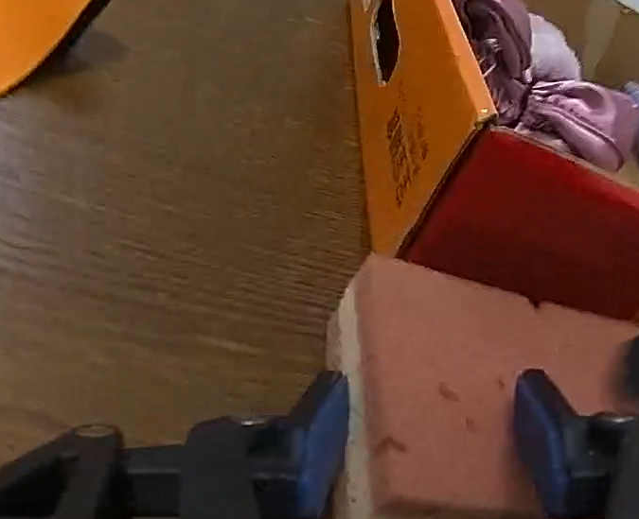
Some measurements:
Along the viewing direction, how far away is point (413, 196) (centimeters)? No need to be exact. 21 centimeters
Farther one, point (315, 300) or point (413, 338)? point (315, 300)
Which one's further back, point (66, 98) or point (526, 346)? point (66, 98)
